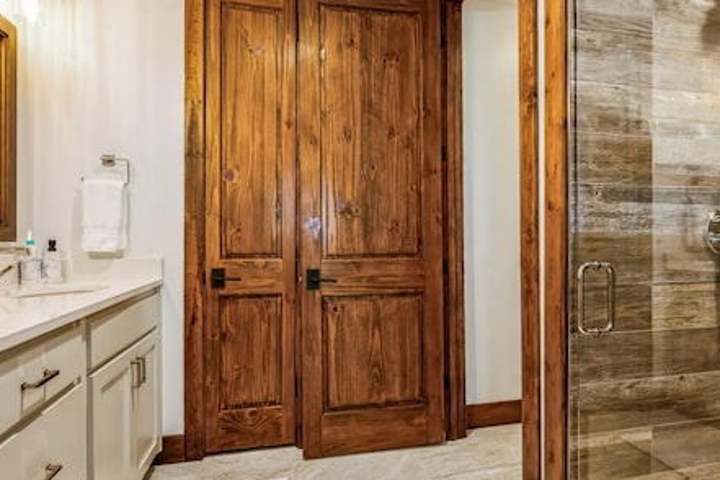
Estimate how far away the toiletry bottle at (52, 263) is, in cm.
204.1
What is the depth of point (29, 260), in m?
1.964
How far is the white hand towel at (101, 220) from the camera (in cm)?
208.0
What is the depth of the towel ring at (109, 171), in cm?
218.0
